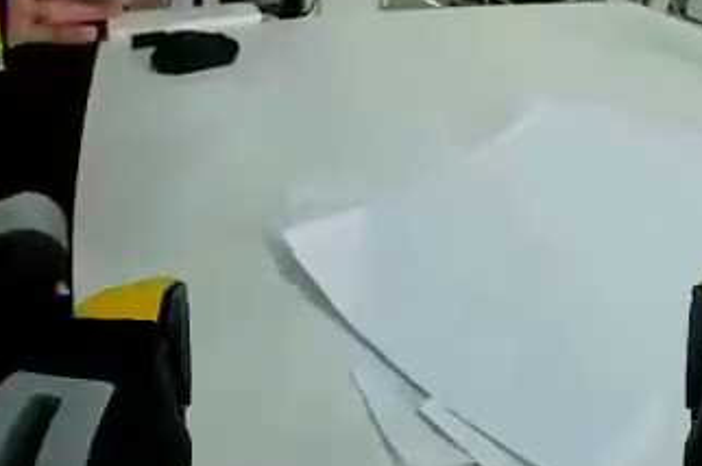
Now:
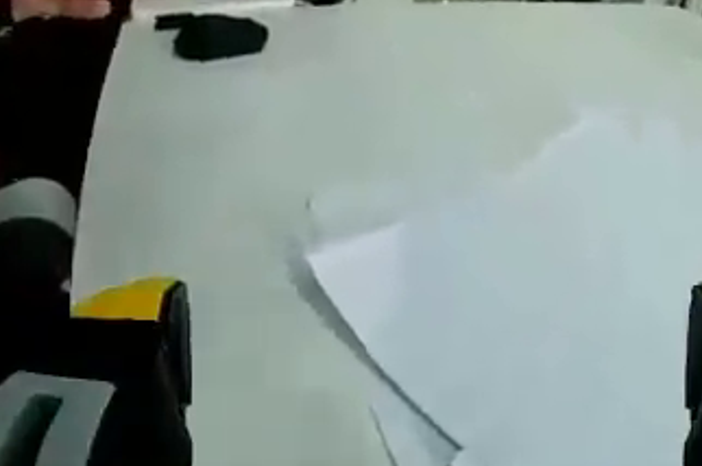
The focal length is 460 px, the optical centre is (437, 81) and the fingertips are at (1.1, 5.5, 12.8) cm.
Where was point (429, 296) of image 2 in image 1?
[396, 267]
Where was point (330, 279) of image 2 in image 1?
[307, 256]
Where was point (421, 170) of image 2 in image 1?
[387, 161]
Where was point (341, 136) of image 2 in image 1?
[311, 134]
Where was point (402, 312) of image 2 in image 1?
[375, 284]
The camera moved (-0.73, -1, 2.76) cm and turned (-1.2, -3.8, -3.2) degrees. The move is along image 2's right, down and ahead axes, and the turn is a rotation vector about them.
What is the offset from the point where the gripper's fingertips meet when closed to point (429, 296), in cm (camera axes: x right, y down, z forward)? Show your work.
Match in image 1: (396, 267)
Lens distortion: too large to triangulate
Depth ~ 20.6 cm
Right of the camera ~ -0.4 cm
Down from the camera ~ 10.5 cm
Offset = (right, down, depth) - fingertips = (-0.4, 10.5, 20.6) - (1.1, 5.5, 12.8) = (-1.5, 5.0, 7.8) cm
If I closed now, would that point be between the fingertips? no
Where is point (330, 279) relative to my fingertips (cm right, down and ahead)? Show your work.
Match in image 1: (307, 256)
Lens distortion: large, but it mostly cancels out here
With the camera's turn undone = (307, 256) rotated by (1.2, 3.8, 3.2) degrees = (331, 236)
Disparity in y = 236 - 279 = -43 px
Pixels from centre = 236 - 81 = 155 px
Depth = (focal length * move down - pixels from centre * move ahead) / disparity = (460 * (-1) - 155 * 2.76) / (-43) = (-460 - 427.8) / (-43) = -887.8 / (-43) = 20.6 cm
Right of the camera ~ -5.2 cm
Down from the camera ~ 9.8 cm
Offset = (right, down, depth) - fingertips = (-5.2, 9.8, 20.6) - (1.1, 5.5, 12.8) = (-6.3, 4.3, 7.8) cm
If I closed now, would that point be between the fingertips? no
